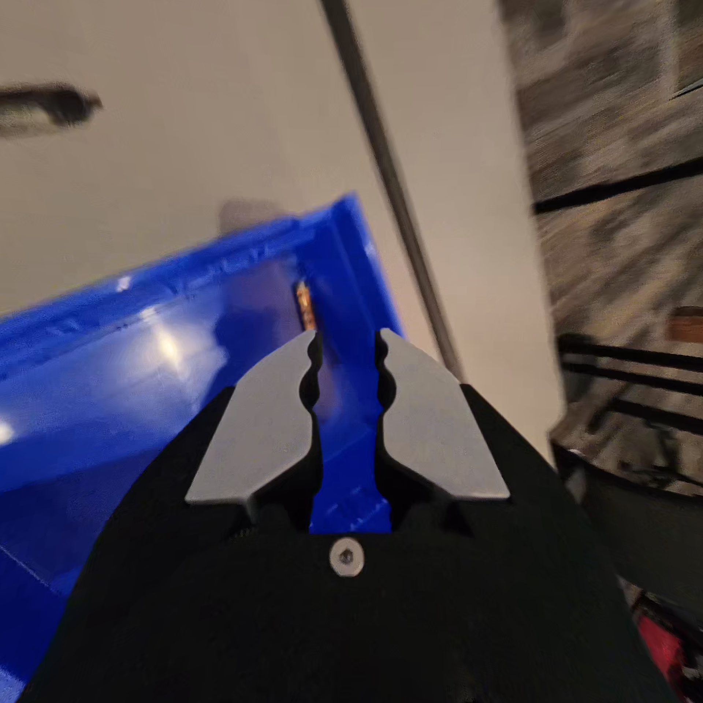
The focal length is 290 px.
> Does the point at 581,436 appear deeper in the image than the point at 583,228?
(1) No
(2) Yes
(2) Yes
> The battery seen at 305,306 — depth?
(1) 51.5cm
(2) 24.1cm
(2) 24.1cm
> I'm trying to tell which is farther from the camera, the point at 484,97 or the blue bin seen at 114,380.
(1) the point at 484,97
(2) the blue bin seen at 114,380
(1) the point at 484,97
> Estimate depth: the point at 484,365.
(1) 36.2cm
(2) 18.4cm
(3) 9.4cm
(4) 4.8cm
(1) 36.2cm
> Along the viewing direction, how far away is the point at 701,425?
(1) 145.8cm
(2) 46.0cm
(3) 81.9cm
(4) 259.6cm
(1) 145.8cm
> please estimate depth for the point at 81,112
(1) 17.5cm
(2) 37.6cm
(1) 17.5cm
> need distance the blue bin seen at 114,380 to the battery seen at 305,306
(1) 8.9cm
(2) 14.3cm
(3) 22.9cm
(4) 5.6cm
(2) 14.3cm
